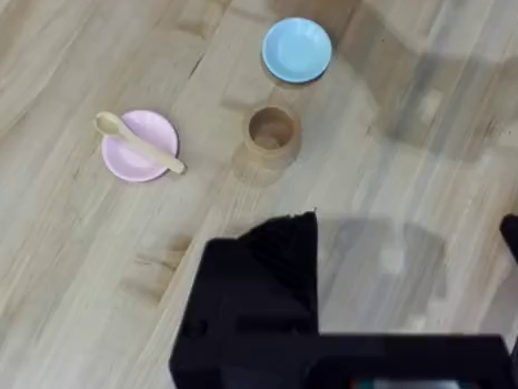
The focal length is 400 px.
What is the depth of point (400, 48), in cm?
47.9
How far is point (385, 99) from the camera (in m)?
0.468
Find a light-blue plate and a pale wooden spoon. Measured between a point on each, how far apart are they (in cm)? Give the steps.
Light-blue plate: at (297, 42), depth ~ 46.8 cm
Pale wooden spoon: at (110, 126), depth ~ 43.4 cm
Offset in the image plane ~ 22.3 cm
Depth offset = 46.8 - 43.4 = 3.4 cm
Total distance = sqrt(offset in the image plane**2 + depth offset**2) = sqrt(22.3**2 + 3.4**2) = 22.6 cm
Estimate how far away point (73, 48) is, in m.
0.460
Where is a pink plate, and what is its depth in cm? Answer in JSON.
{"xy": [129, 165], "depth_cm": 43.7}
